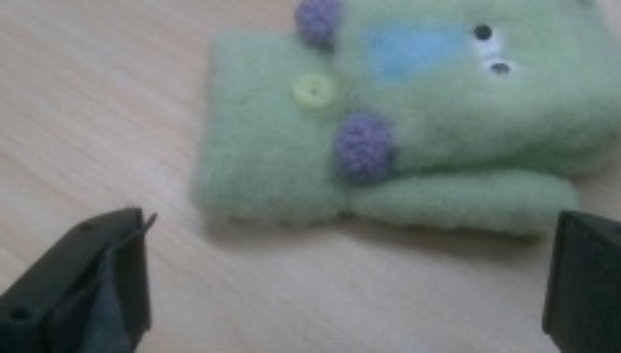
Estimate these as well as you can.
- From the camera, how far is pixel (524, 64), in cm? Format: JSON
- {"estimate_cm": 14.0}
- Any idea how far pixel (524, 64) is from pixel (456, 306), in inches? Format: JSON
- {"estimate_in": 2.4}
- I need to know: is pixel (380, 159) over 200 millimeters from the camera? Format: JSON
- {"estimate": false}
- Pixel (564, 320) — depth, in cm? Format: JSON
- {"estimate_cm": 9.2}
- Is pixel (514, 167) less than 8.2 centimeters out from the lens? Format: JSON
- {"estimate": false}
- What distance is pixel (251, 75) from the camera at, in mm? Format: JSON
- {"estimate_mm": 150}
